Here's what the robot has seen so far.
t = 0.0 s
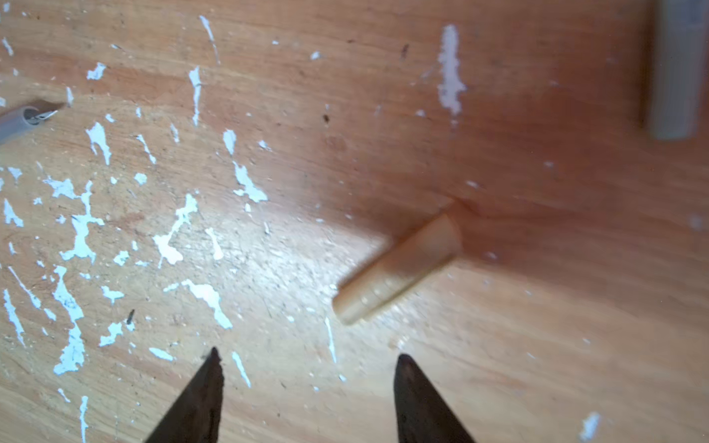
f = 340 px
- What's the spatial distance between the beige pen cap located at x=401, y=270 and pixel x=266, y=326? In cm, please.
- ~7.2 cm.
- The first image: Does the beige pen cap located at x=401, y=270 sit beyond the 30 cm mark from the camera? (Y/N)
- N.
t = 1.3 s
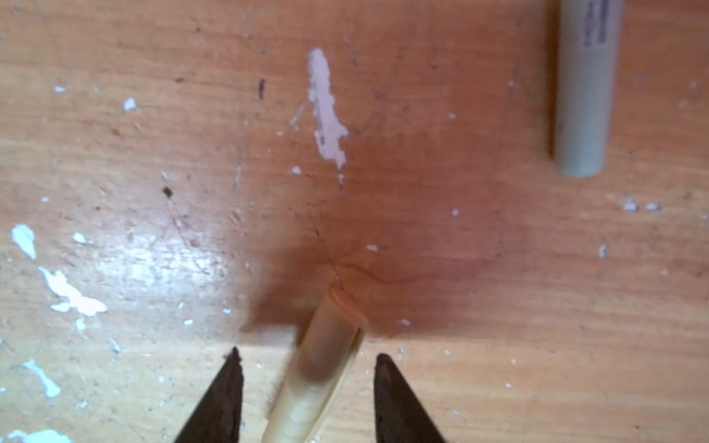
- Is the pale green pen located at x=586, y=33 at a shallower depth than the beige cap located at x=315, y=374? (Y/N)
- Y.
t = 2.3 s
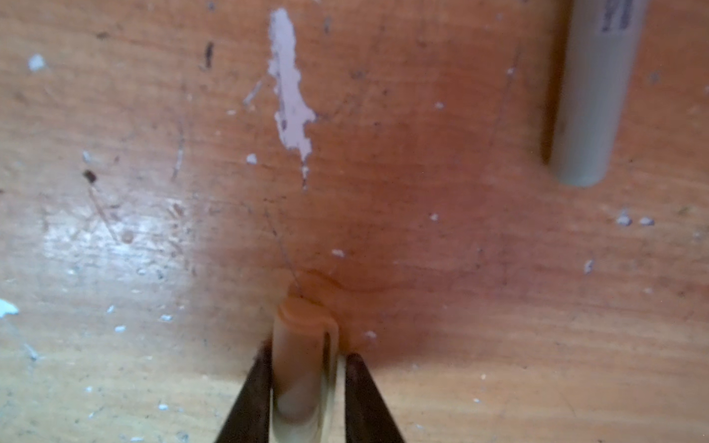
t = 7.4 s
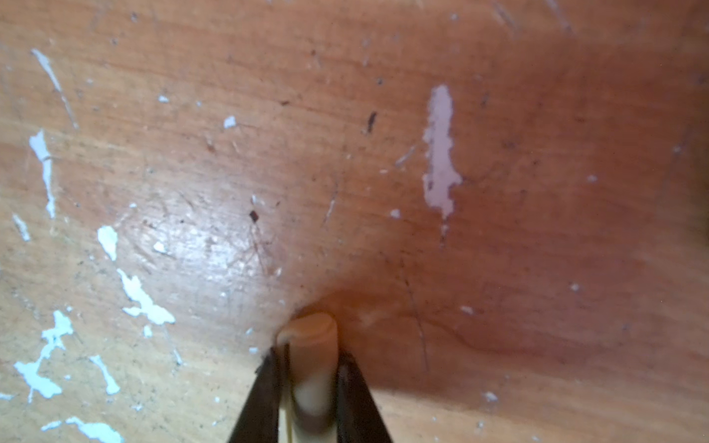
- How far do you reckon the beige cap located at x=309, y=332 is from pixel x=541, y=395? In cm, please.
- ~6.5 cm.
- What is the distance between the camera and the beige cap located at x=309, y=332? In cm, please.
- ~8.9 cm.
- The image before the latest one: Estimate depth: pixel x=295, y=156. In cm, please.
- ~7.3 cm.
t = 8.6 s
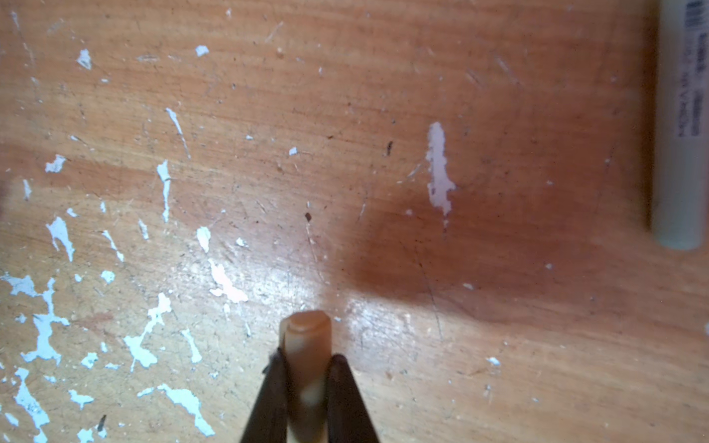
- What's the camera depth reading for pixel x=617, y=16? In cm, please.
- ~9.9 cm.
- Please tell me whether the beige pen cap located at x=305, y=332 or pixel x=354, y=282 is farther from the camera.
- Pixel x=354, y=282.
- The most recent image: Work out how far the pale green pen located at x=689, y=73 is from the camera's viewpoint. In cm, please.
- ~9.4 cm.
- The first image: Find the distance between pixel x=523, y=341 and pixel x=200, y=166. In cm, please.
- ~15.0 cm.
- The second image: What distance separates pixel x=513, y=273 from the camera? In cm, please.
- ~11.1 cm.
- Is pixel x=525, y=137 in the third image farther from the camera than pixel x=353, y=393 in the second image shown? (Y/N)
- N.
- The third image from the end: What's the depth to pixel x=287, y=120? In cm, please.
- ~6.9 cm.
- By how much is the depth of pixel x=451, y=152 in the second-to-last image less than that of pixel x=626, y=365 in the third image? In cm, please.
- 4.4 cm.
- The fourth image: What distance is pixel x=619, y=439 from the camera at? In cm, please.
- ~10.9 cm.
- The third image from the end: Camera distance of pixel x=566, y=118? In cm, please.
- ~7.6 cm.
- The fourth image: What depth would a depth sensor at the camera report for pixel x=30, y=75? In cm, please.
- ~7.0 cm.
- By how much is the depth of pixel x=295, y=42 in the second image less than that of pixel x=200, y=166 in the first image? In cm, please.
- 6.6 cm.
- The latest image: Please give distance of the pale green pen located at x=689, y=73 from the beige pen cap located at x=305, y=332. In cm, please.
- ~11.5 cm.
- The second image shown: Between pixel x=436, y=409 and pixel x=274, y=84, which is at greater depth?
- Pixel x=436, y=409.
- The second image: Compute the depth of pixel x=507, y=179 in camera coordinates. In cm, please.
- ~9.9 cm.
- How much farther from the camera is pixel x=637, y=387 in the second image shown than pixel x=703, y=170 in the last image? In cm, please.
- 3.5 cm.
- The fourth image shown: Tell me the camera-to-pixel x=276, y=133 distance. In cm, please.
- ~7.7 cm.
